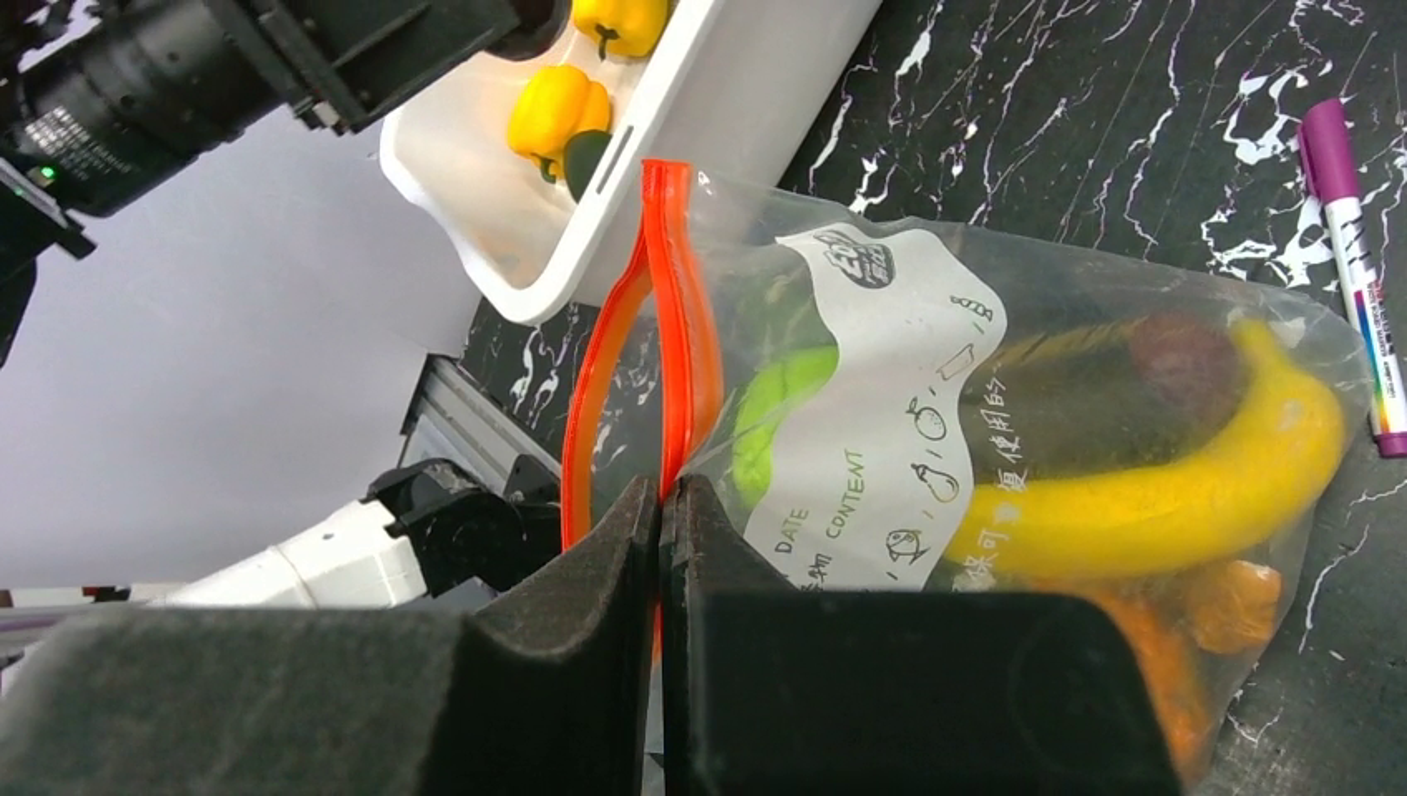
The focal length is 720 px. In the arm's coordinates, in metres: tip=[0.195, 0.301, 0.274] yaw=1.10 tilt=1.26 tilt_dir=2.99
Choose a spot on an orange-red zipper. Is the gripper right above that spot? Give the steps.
Orange-red zipper: at (667, 282)
Spot straight below the gripper: (1060, 541)
Offset right in the image ≈ 0.006 m (as if seen from straight overhead; perspective puts the point's pixel left of the landing spot)
Offset up in the image ≈ 0.043 m
Image right, in the arm's axes = (cos(yaw), sin(yaw)) = (cos(1.10), sin(1.10)) = (0.454, 0.891)
Image up, in the arm's axes = (-sin(yaw), cos(yaw)) = (-0.891, 0.454)
Move = offset right * image right + offset up * image up = 0.006 * (0.454, 0.891) + 0.043 * (-0.891, 0.454) = (-0.036, 0.025) m
Target = tip + move = (0.195, 0.301) + (-0.036, 0.025) = (0.159, 0.326) m
Distance to move = sqrt((-0.036)^2 + 0.025^2) = 0.044 m
Lined up (within 0.02 m)? 0.044 >= 0.02, so no
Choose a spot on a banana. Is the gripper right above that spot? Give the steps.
Banana: at (1162, 490)
Spot straight below the gripper: (1060, 541)
Offset right in the image ≈ 0.060 m
Offset up in the image ≈ 0.009 m
Image right, in the arm's axes = (cos(yaw), sin(yaw)) = (cos(1.10), sin(1.10)) = (0.454, 0.891)
Image up, in the arm's axes = (-sin(yaw), cos(yaw)) = (-0.891, 0.454)
Move = offset right * image right + offset up * image up = 0.060 * (0.454, 0.891) + 0.009 * (-0.891, 0.454) = (0.019, 0.058) m
Target = tip + move = (0.195, 0.301) + (0.019, 0.058) = (0.214, 0.359) m
Distance to move = sqrt(0.019^2 + 0.058^2) = 0.061 m
Lined up (within 0.02 m)? 0.061 >= 0.02, so no
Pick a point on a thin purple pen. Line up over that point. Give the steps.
Thin purple pen: at (1353, 282)
Spot straight below the gripper: (1060, 541)
Offset right in the image ≈ 0.119 m
Offset up in the image ≈ 0.091 m
Image right, in the arm's axes = (cos(yaw), sin(yaw)) = (cos(1.10), sin(1.10)) = (0.454, 0.891)
Image up, in the arm's axes = (-sin(yaw), cos(yaw)) = (-0.891, 0.454)
Move = offset right * image right + offset up * image up = 0.119 * (0.454, 0.891) + 0.091 * (-0.891, 0.454) = (-0.027, 0.147) m
Target = tip + move = (0.195, 0.301) + (-0.027, 0.147) = (0.168, 0.448) m
Distance to move = sqrt((-0.027)^2 + 0.147^2) = 0.149 m
Lined up to begin with (within 0.02 m)? 0.149 >= 0.02, so no
